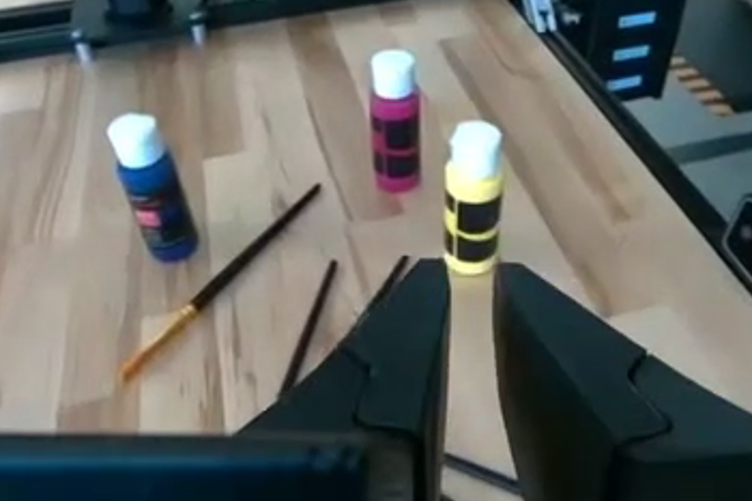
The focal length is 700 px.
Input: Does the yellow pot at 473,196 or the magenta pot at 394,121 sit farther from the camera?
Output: The magenta pot.
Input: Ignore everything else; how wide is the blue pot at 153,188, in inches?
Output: 1.2 in.
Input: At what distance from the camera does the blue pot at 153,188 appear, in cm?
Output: 40.9 cm.
